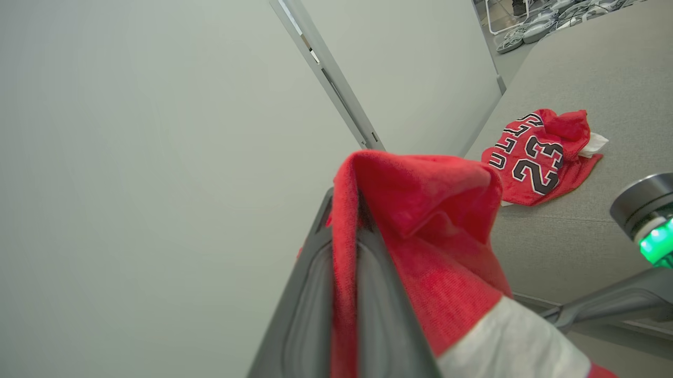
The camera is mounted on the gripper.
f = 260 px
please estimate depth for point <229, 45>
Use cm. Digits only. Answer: 55.5
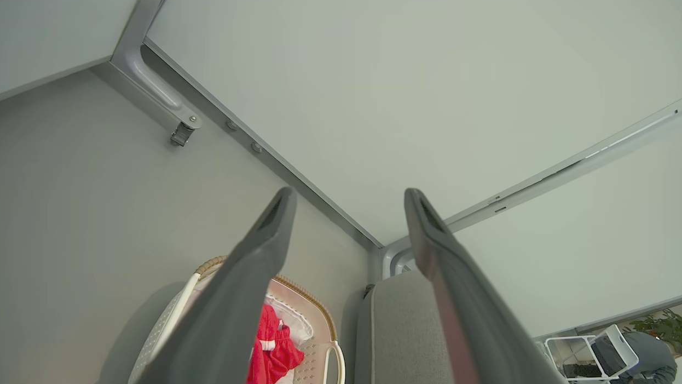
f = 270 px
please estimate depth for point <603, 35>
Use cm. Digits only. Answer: 49.9
